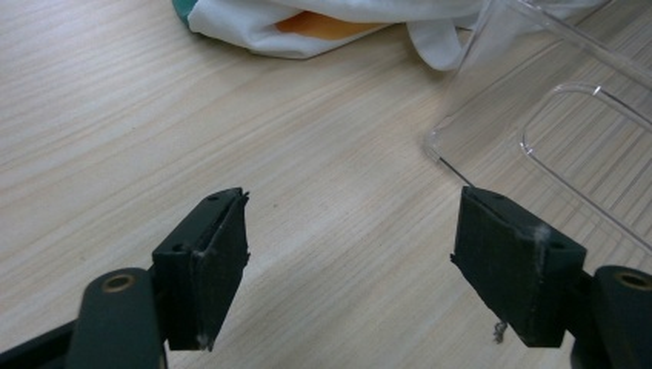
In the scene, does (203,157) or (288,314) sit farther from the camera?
(203,157)

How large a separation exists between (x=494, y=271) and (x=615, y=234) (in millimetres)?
115

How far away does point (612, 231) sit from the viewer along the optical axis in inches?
5.83

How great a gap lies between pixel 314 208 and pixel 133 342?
0.098m

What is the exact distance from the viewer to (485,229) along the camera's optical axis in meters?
0.080

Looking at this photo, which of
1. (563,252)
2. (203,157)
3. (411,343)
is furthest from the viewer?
(203,157)

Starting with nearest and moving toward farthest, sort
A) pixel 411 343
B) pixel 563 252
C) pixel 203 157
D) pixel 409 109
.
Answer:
pixel 563 252
pixel 411 343
pixel 203 157
pixel 409 109

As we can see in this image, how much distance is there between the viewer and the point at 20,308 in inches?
4.51

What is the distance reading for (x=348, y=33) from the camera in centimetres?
18.9

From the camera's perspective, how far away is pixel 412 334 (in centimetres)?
12.0

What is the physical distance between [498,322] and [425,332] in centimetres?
2.9

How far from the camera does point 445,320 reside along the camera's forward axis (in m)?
0.123

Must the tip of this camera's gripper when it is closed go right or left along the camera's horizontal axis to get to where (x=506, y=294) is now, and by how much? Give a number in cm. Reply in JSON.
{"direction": "right", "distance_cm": 3.0}

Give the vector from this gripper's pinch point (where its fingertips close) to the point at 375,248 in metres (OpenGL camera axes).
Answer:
(0.010, -0.020, -0.023)

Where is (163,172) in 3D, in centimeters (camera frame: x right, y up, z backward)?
(-7.1, 0.5, -14.6)

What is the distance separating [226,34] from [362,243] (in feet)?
0.424

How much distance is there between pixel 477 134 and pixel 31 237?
202 millimetres

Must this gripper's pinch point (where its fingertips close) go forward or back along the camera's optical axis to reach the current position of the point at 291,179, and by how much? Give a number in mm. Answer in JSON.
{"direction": "forward", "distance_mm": 37}

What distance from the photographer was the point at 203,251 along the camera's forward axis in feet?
0.221

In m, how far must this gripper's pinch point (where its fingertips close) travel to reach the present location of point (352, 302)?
0.039

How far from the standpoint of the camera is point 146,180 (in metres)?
0.143

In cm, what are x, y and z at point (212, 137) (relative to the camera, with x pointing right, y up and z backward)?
(-5.3, 2.2, -15.8)

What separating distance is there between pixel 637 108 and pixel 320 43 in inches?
7.39

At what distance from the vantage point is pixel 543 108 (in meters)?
0.185

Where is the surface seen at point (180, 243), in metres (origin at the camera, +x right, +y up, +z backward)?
(-0.029, -0.012, -0.067)

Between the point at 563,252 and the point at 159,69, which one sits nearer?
the point at 563,252
